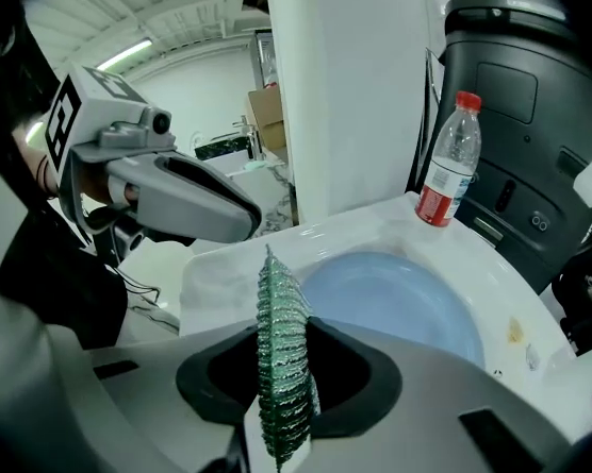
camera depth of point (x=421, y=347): 14 cm
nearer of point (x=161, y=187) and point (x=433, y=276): point (x=161, y=187)
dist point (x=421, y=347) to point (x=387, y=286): 9 cm
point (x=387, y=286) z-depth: 20 cm
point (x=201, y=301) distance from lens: 19 cm
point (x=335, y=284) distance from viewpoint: 21 cm
